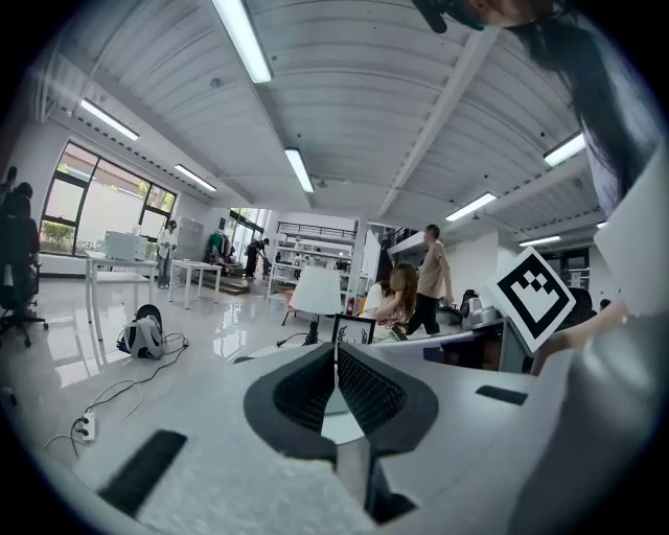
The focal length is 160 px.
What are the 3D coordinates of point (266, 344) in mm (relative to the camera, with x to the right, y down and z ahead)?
(-857, 1002, 1780)

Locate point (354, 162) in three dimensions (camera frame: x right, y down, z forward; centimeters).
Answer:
(35.9, -175.6, 239.3)

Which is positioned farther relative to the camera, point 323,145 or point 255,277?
point 255,277

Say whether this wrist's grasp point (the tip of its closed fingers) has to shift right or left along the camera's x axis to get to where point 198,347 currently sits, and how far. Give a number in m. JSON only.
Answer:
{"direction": "left", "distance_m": 1.476}

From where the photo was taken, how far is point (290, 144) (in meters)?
2.096

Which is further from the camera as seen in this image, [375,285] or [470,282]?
[470,282]

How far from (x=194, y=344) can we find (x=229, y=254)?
441.8 centimetres

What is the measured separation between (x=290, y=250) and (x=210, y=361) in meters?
3.012

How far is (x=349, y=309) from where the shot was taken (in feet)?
11.942

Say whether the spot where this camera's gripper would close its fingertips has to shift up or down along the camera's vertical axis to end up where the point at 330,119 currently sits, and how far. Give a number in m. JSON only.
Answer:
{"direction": "up", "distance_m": 1.911}

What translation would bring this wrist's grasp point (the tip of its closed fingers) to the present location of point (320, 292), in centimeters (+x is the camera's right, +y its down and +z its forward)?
(-5.8, 4.7, 47.1)

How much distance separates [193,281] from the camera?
379.5cm

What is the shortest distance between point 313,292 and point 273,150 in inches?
111.16

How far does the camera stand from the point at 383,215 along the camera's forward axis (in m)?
4.182

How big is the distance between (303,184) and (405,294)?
2543 millimetres

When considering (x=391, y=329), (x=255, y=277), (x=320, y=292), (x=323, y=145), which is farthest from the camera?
(x=255, y=277)

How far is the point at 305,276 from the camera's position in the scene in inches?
23.53

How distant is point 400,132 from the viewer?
1578mm

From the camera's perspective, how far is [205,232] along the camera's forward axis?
4263 millimetres

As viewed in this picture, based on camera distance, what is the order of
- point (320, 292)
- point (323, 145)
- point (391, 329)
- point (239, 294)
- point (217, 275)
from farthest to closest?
point (239, 294) > point (217, 275) > point (323, 145) > point (391, 329) > point (320, 292)

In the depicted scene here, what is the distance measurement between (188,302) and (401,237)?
6180 mm

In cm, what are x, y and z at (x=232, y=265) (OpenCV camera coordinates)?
(-346.0, 2.2, 484.9)

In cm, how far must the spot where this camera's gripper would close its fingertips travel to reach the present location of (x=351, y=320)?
48.3

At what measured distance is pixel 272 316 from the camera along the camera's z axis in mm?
2802

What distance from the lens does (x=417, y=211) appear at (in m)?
3.664

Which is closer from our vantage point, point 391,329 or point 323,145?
point 391,329

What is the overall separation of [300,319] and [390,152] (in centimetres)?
326.0
